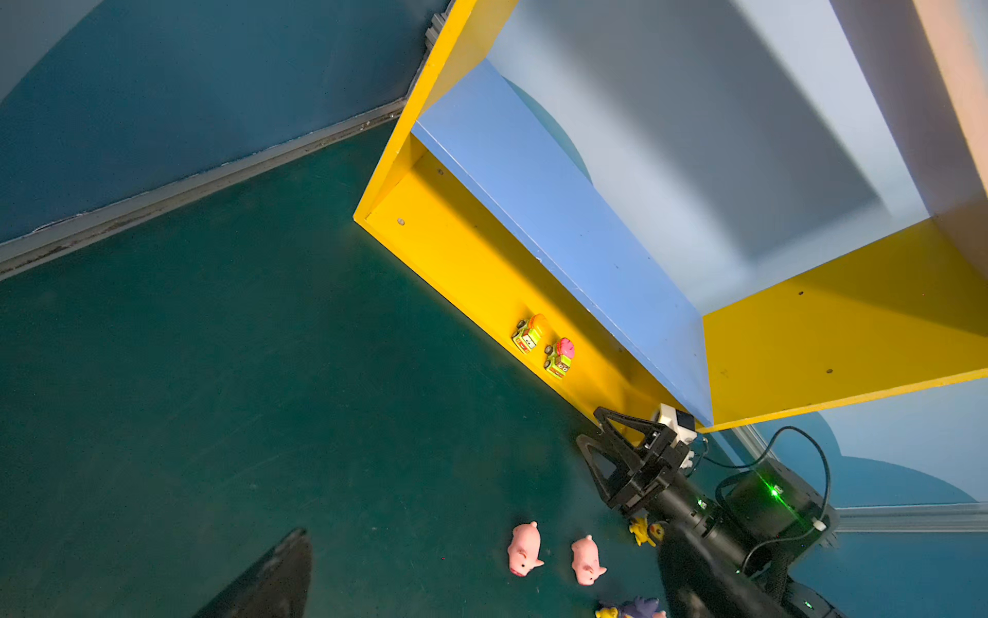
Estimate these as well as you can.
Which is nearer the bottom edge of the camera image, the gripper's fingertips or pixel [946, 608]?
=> pixel [946, 608]
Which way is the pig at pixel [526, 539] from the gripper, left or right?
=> right
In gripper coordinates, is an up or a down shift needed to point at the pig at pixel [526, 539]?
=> down
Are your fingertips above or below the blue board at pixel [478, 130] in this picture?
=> below
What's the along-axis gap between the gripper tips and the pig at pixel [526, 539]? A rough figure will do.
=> 17cm
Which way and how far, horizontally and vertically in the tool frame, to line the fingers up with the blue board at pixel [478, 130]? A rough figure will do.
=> left 1cm, up 10cm
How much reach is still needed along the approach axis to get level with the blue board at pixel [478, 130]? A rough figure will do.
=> 34cm
